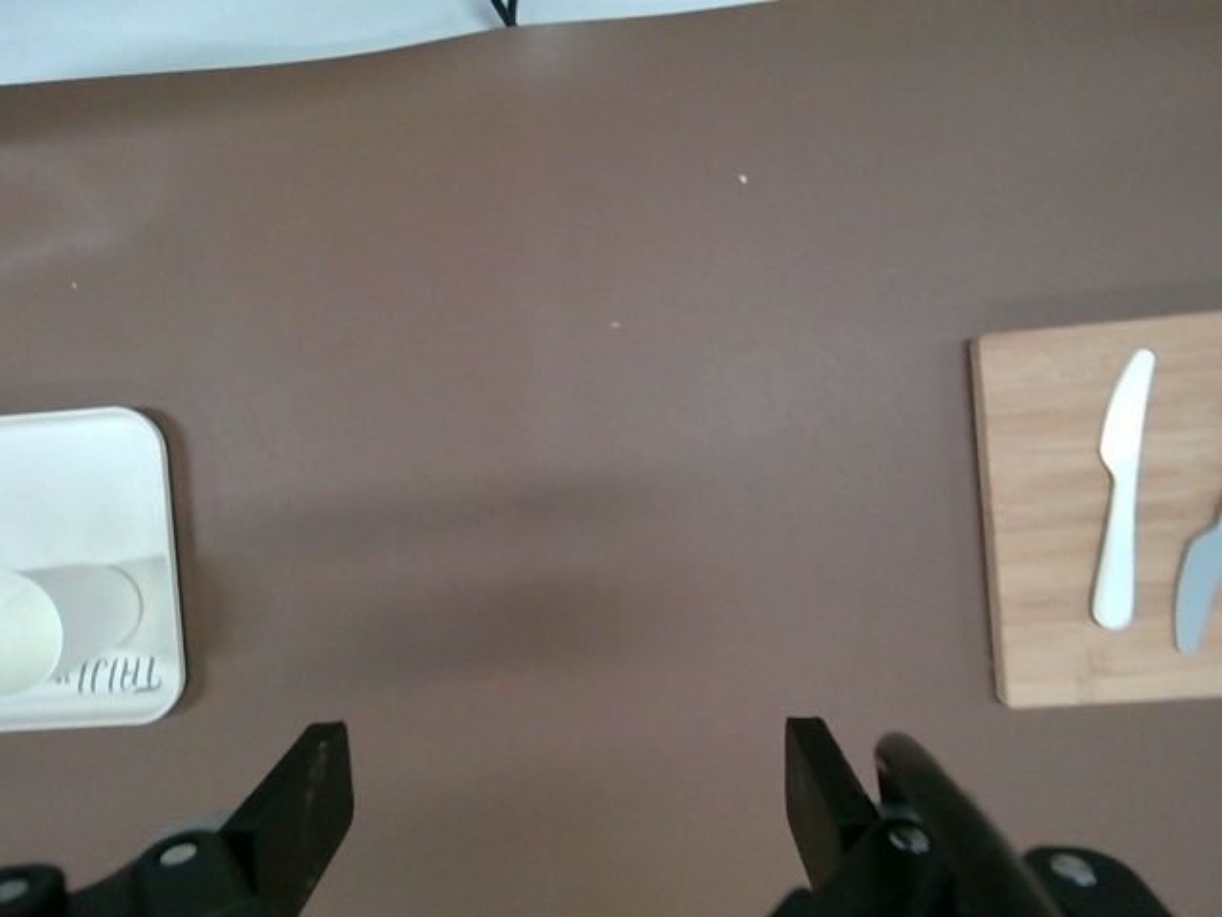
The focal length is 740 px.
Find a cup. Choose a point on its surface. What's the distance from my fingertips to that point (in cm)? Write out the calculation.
Where the fingertips would meet: pixel (567, 730), depth ≈ 16.4 cm
Cup: pixel (65, 616), depth ≈ 44.5 cm
Ahead = object depth − fingertip depth = 44.5 − 16.4 = 28.1 cm
Right of the fingertips ≈ -32.3 cm
Down from the fingertips ≈ 3.4 cm
Straight-line distance = √(ahead² + right² + down²) = √(28.1² + (-32.3)² + 3.4²) = 42.9 cm
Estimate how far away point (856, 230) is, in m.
0.477
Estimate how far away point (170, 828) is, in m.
0.522
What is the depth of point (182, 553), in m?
0.516
